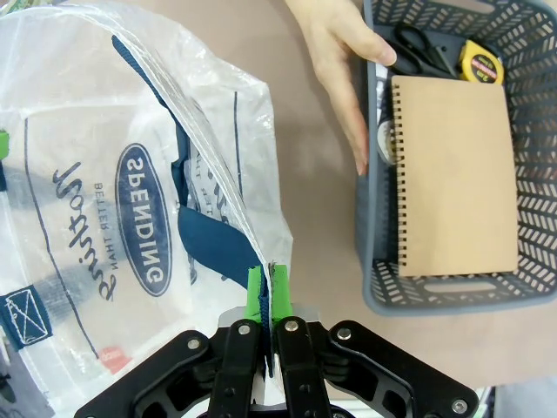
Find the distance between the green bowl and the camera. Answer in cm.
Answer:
Not in view.
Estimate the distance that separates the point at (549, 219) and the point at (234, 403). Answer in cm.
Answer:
34.9 cm.
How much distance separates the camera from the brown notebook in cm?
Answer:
28.7 cm.
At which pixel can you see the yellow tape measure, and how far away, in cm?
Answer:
(480, 64), 27.8 cm
